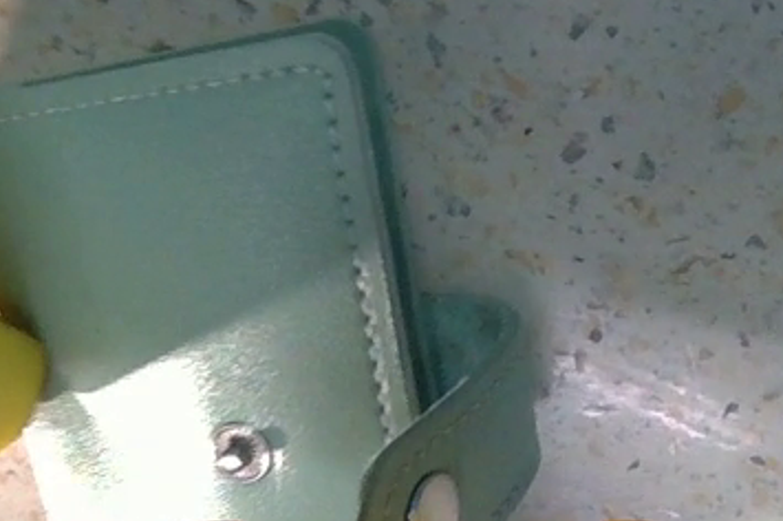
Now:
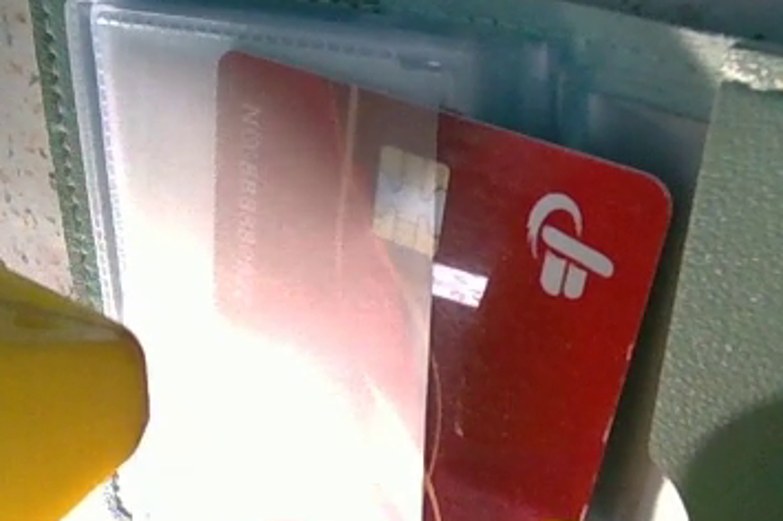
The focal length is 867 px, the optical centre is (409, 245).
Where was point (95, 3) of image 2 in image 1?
moved
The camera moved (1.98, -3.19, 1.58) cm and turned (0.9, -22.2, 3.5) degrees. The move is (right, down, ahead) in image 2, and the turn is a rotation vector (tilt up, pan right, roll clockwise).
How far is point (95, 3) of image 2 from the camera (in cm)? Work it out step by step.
Same point in image 1: it moved, so can't triangulate
Depth by eye ≈ 11.3 cm
